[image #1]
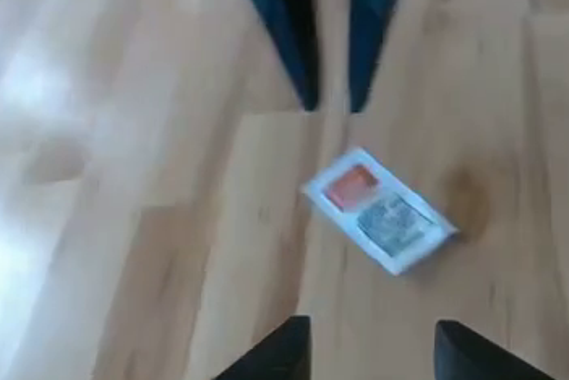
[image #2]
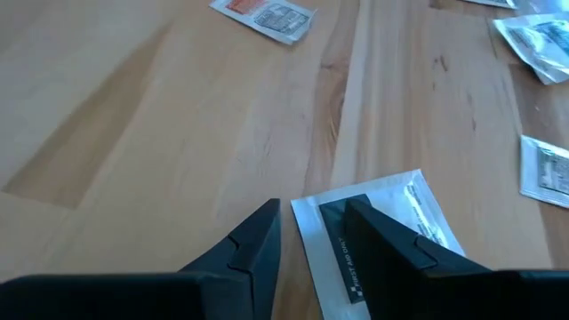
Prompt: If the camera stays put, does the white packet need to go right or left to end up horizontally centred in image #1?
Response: Left.

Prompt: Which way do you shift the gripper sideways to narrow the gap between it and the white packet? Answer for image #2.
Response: Right.

